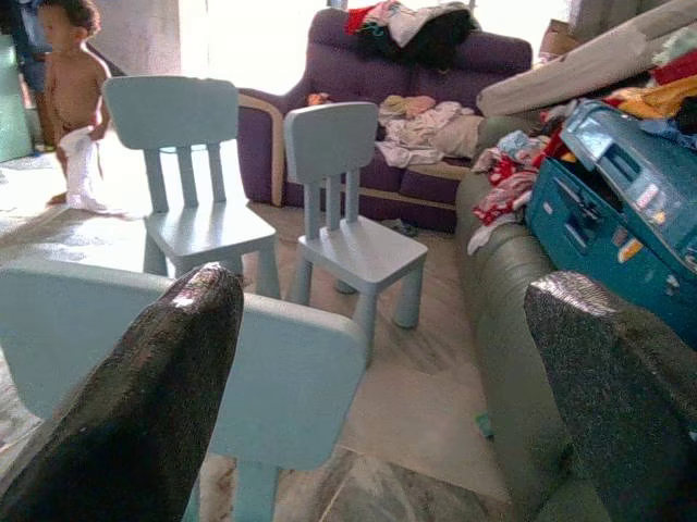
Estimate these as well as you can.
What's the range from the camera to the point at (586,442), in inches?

I'd say 3.2 in.

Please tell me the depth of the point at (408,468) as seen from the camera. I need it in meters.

The point at (408,468) sits about 0.975 m away.

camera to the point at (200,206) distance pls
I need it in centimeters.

Approximately 128.5 cm.

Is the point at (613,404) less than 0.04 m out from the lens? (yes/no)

No

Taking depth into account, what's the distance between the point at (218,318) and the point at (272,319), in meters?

I get 0.302 m.

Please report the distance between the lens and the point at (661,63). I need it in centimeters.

87.9 cm.

